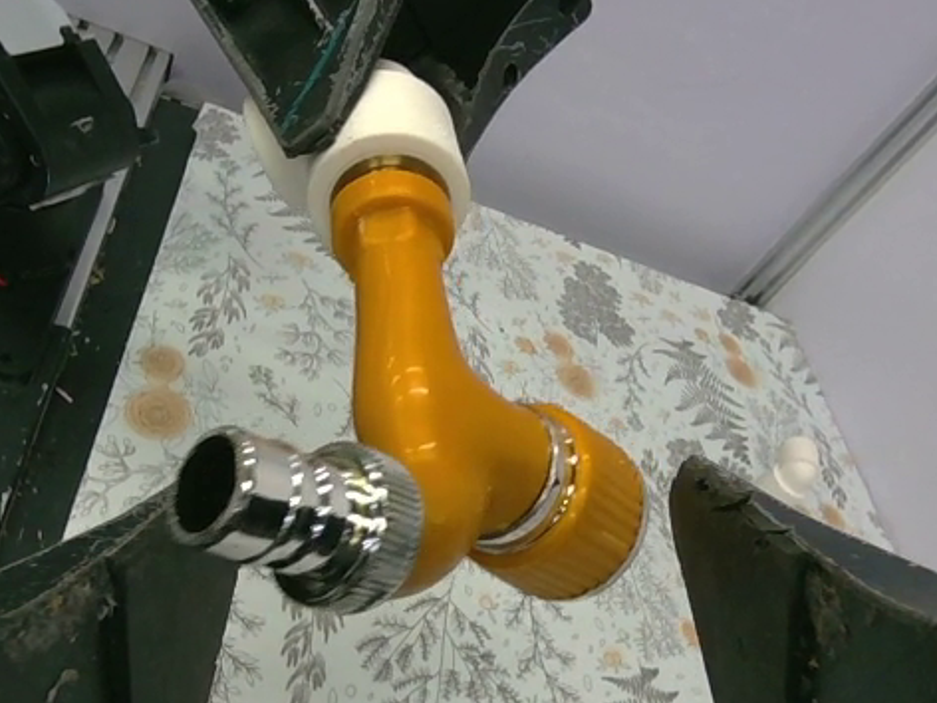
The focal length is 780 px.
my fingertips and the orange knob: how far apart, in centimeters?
~2.8 cm

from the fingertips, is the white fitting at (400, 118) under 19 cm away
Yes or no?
yes

